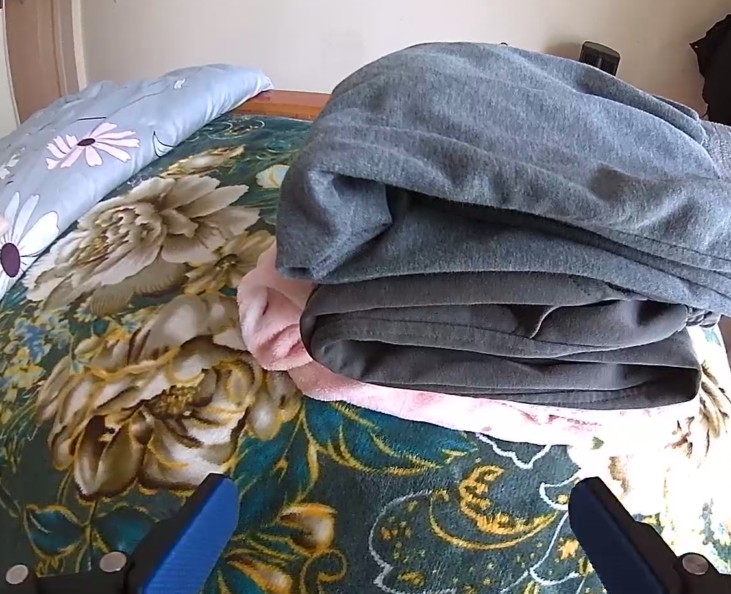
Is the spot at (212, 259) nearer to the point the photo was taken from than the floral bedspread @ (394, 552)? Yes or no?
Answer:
no
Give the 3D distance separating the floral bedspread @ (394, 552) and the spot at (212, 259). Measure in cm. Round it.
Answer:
~29cm
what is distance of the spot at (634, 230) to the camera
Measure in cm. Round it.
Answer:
~13cm
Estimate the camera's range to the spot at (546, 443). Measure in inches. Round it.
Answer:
~9in
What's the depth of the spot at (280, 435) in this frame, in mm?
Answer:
~229mm
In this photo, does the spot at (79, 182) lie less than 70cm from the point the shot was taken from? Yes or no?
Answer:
yes
